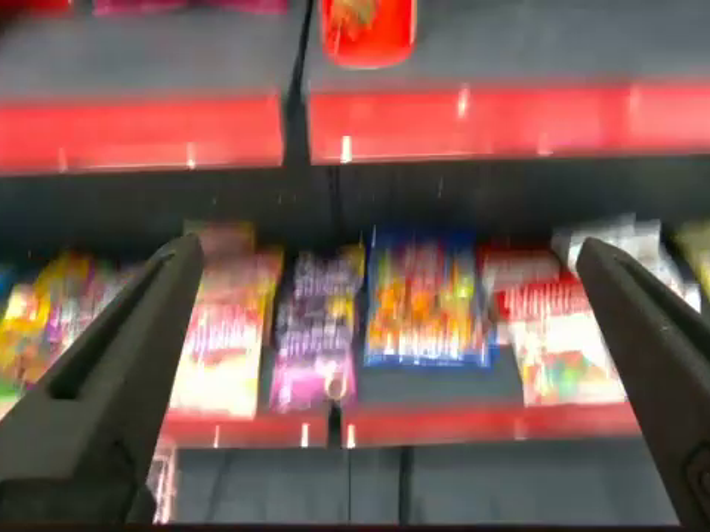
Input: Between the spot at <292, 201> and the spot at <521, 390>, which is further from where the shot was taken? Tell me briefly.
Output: The spot at <292, 201>.
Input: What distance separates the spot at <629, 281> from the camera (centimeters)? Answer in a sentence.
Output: The camera is 10.8 cm from the spot at <629, 281>.
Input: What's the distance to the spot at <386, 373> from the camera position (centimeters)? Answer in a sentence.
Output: The camera is 61.6 cm from the spot at <386, 373>.
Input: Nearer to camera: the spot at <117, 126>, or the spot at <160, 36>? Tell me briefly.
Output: The spot at <117, 126>, by the look of it.
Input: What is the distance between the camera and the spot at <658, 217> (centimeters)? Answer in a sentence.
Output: It's roughly 76.5 cm from the lens.
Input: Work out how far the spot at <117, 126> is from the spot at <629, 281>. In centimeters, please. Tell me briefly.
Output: Close to 29.5 cm.
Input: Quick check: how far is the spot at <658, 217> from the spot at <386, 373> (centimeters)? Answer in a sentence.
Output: My estimate is 52.2 cm.
